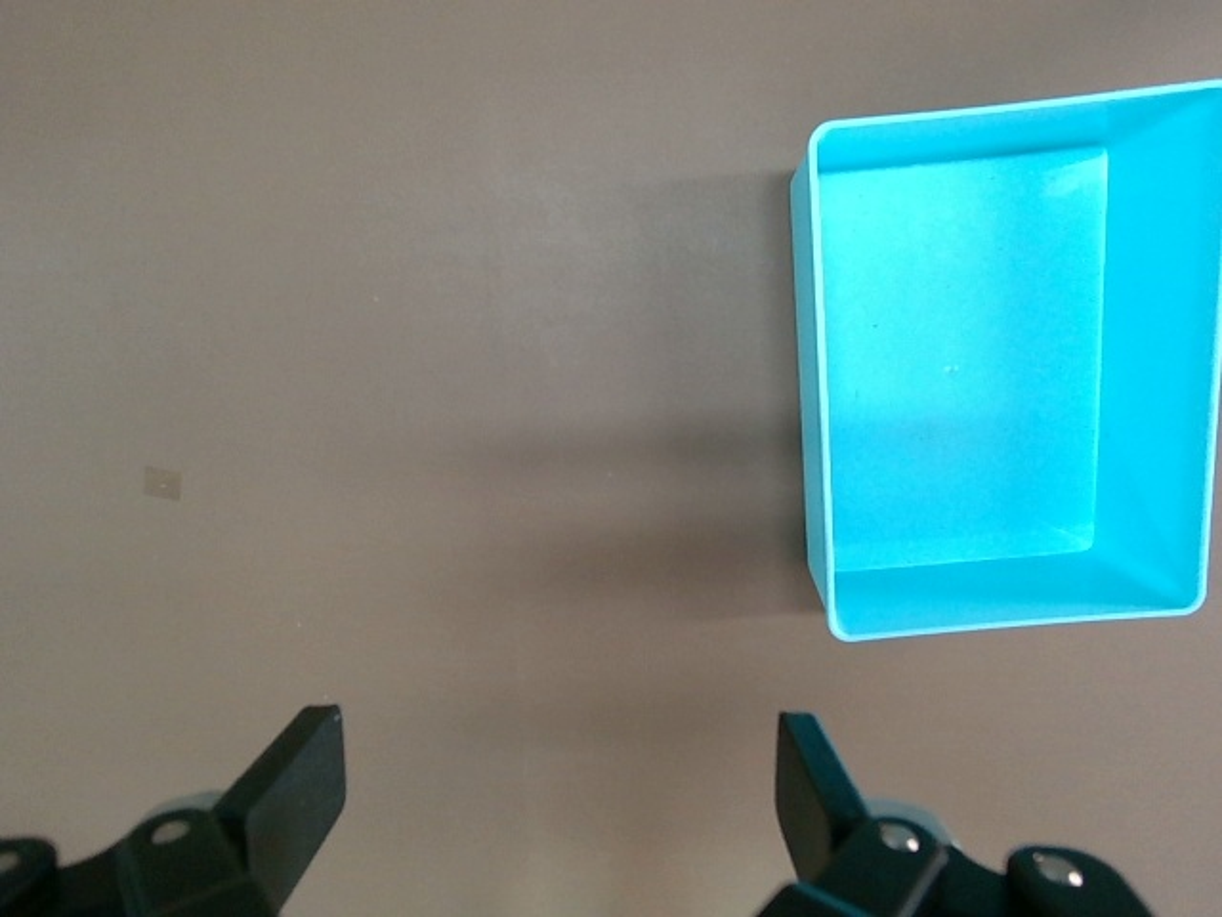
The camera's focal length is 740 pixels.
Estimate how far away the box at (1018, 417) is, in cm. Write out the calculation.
Physical size ≈ 32.2 cm
Endpoints: (1003, 106), (1029, 625)
Size in the image = √((1029 - 1003)² + (625 - 106)²) = 520 px
Distance from the camera = focal length · physical size / size in the image = 740 · 32.2 / 520 = 45.8 cm
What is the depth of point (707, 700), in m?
0.596
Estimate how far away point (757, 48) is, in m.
0.506
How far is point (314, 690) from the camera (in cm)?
60.2
